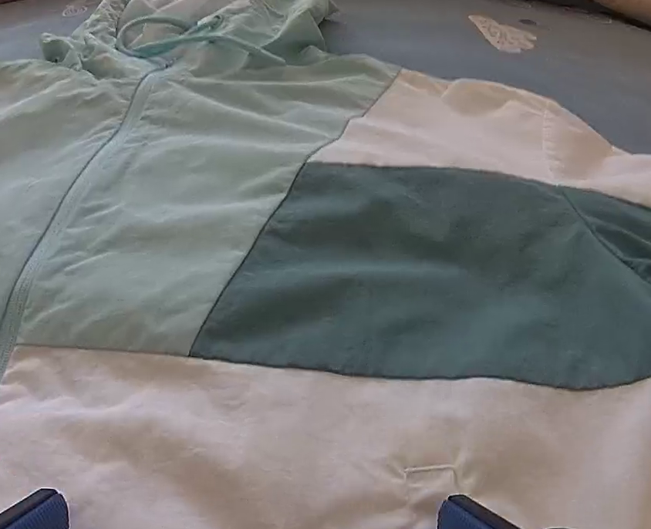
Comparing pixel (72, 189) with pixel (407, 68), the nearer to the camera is pixel (72, 189).
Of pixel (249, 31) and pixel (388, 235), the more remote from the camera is pixel (249, 31).
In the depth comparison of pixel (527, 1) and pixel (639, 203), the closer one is pixel (639, 203).
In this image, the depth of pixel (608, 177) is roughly twenty-eight centimetres.
